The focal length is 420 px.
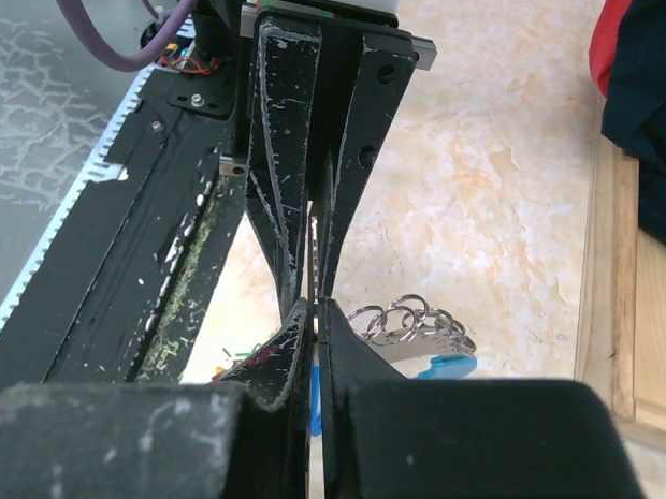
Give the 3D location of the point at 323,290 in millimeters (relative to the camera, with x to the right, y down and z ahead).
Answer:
(-4, 18, 181)

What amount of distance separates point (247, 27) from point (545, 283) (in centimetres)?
34.8

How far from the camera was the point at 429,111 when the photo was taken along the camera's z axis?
47.1 centimetres

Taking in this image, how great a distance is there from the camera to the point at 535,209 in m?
0.424

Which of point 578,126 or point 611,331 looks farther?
point 578,126

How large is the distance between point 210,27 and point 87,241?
250 mm

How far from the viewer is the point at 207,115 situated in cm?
44.6

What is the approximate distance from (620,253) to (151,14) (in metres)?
0.556

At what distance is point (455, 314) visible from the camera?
0.375 meters

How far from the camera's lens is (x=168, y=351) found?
14.15 inches

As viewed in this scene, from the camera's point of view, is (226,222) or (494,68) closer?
(226,222)

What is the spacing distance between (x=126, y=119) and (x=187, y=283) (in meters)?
0.193

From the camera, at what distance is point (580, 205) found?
42.9 cm

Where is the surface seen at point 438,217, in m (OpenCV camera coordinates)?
(0.104, -0.032, 0.415)

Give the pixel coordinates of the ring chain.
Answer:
[411,318]

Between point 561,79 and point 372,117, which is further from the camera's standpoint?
point 561,79

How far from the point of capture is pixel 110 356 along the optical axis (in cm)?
34.3

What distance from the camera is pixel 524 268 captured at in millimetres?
396
